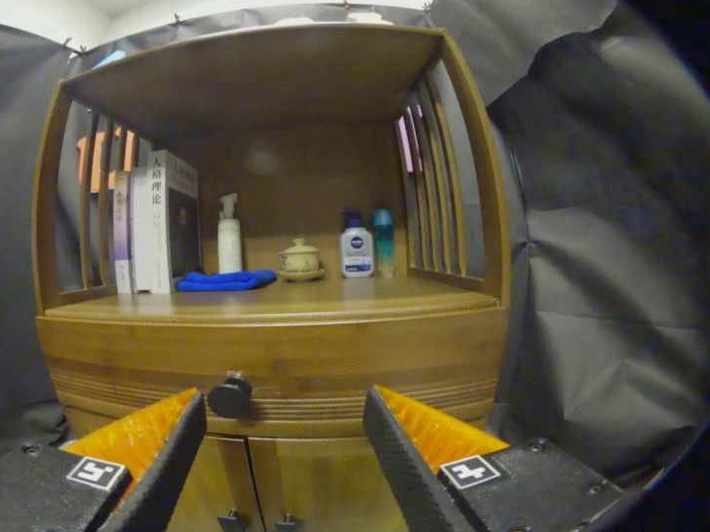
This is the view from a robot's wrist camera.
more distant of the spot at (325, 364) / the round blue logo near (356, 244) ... round blue logo near (356, 244)
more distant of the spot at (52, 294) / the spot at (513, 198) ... spot at (513, 198)
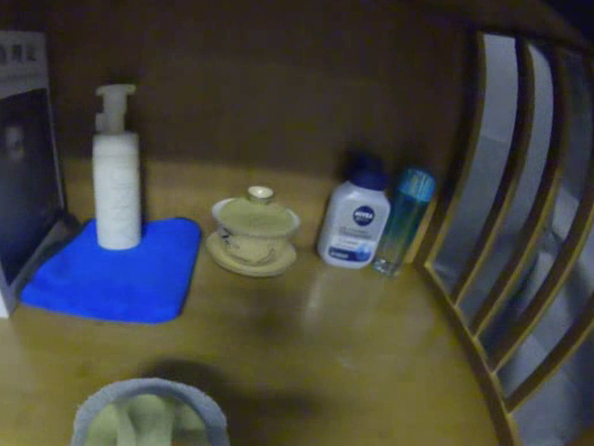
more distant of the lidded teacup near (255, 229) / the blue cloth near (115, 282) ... lidded teacup
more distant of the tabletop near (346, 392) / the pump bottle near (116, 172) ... pump bottle
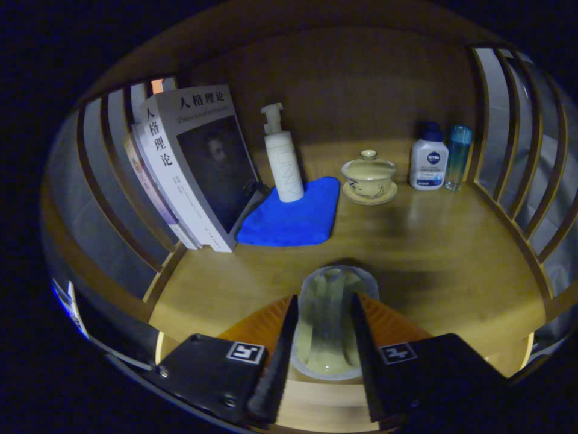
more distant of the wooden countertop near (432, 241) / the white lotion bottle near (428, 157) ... white lotion bottle
